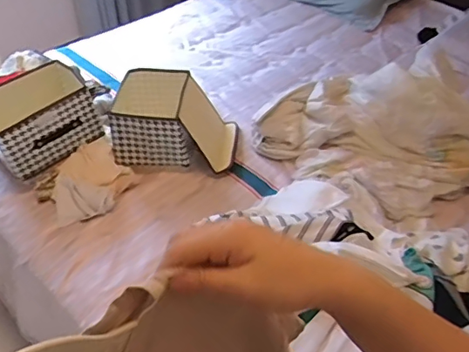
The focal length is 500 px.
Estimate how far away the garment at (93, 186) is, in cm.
128.4
